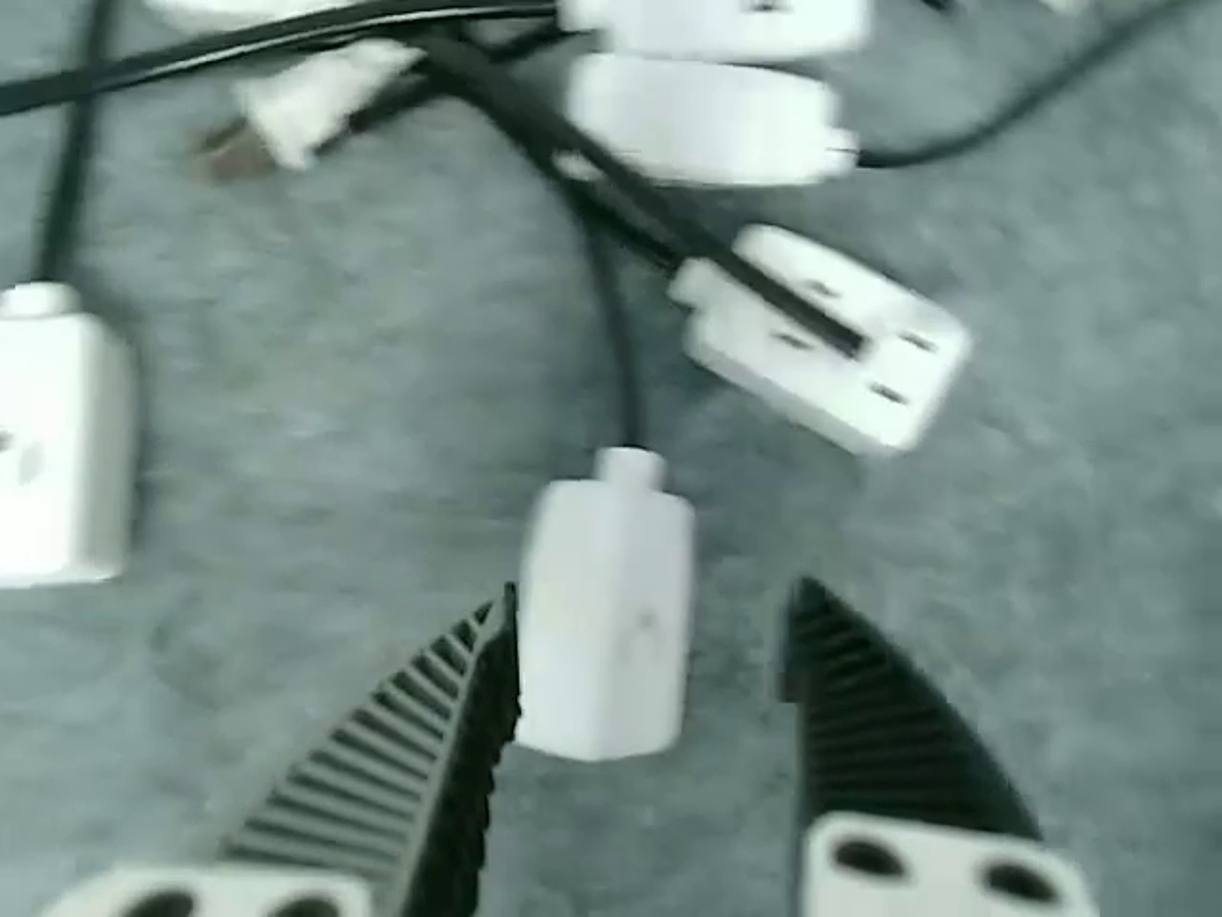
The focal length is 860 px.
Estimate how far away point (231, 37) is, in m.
0.176
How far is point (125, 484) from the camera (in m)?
0.173
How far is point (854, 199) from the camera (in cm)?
18.9
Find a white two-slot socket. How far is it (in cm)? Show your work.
Location: (875, 400)
Endpoints: (774, 405), (852, 261)
Span in pixels = sqrt((852 - 774)**2 + (405 - 261)**2) = 164 px
Real span ~ 3.2 cm
Distance from the camera = focal length * real span / span in pixels = 860 * 3.2 / 164 = 16.8 cm
